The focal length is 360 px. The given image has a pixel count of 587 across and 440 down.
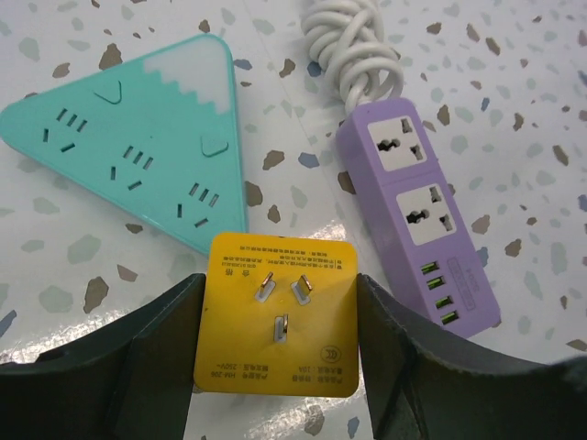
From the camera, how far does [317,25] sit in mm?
247

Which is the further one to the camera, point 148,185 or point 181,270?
point 181,270

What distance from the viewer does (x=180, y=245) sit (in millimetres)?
221

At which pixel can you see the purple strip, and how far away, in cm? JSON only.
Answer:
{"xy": [420, 211], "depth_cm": 22.5}

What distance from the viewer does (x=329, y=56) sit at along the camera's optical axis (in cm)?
25.8

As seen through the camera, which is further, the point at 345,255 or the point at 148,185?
the point at 148,185

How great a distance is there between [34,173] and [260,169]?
13.8 centimetres

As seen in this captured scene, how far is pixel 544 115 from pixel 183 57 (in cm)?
31.1

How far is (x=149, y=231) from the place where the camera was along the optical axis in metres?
0.220

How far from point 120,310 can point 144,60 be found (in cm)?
14.4

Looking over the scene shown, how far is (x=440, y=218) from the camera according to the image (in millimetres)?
228

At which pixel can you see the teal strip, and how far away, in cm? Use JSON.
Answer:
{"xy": [138, 147], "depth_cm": 19.7}

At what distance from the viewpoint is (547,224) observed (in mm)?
285

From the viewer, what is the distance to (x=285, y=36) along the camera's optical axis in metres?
0.286

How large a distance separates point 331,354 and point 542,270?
0.225 metres

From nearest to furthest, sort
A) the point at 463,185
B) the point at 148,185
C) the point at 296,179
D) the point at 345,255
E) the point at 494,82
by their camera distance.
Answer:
1. the point at 345,255
2. the point at 148,185
3. the point at 296,179
4. the point at 463,185
5. the point at 494,82

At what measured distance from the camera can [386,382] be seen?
0.094m

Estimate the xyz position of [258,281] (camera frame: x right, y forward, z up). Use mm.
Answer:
(-16, 135, -22)

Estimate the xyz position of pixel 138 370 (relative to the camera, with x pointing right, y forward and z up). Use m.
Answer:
(-0.037, 0.082, -0.034)

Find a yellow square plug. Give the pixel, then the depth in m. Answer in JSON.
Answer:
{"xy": [275, 348], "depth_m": 0.127}
